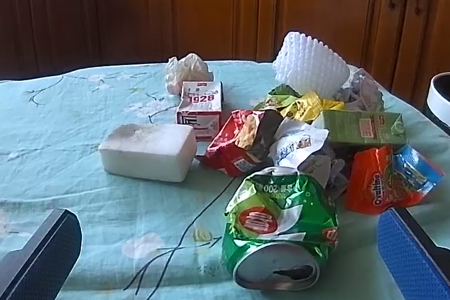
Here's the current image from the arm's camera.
At which pixel can you see a green carton, and how far away, in centimetres?
Answer:
(368, 128), 35 centimetres
What's your best estimate of how long the white block is? No need to be exact.
Answer:
11 centimetres
Locate a crushed green can and estimate the distance from the camera (centimetres).
Answer:
(280, 236), 24 centimetres
